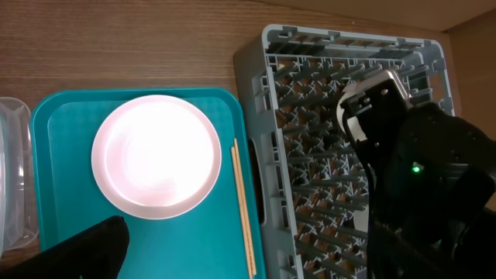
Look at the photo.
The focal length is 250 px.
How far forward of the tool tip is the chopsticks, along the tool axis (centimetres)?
27.0 cm
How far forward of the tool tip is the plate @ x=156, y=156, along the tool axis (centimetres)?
26.9 cm
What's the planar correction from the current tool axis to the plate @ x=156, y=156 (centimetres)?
14.4 cm to the left, 12.2 cm down
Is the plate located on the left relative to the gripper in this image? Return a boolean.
True
